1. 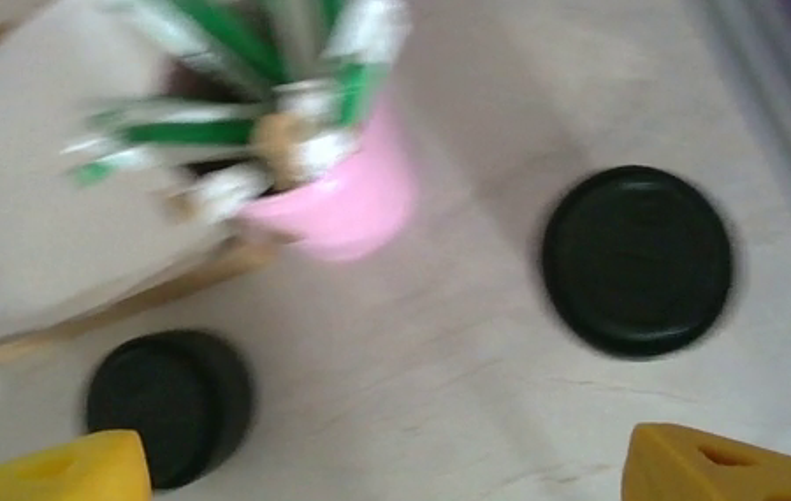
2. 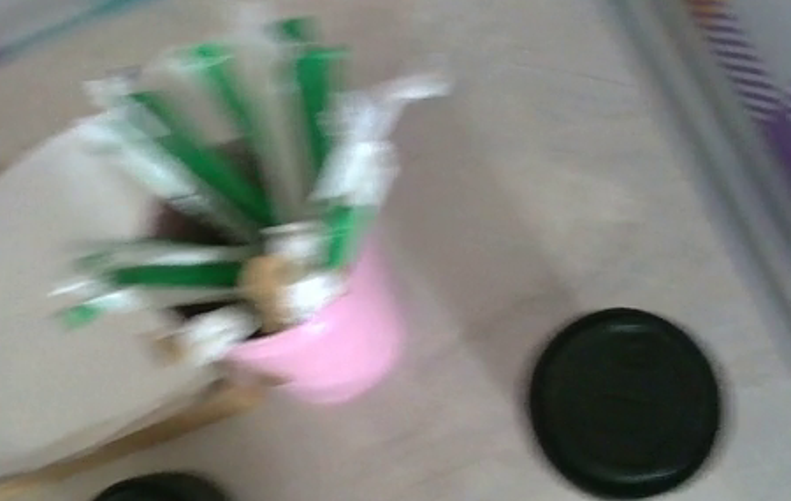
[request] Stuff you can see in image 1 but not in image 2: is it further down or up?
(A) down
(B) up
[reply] A
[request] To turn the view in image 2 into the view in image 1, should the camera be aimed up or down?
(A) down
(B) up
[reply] A
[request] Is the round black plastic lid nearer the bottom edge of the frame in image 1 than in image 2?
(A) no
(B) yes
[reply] A
